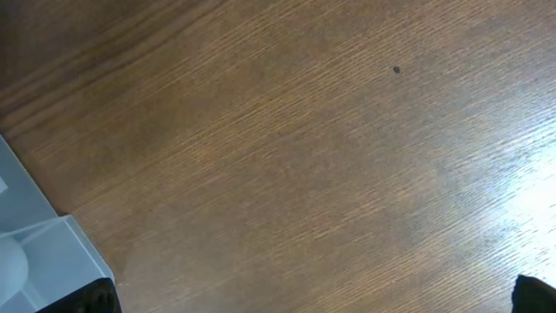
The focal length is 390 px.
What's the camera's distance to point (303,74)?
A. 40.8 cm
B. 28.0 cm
B
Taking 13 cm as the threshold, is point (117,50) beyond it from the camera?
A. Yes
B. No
A
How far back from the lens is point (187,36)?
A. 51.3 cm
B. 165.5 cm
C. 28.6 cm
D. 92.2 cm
C
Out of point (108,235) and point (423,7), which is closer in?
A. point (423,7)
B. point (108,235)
A
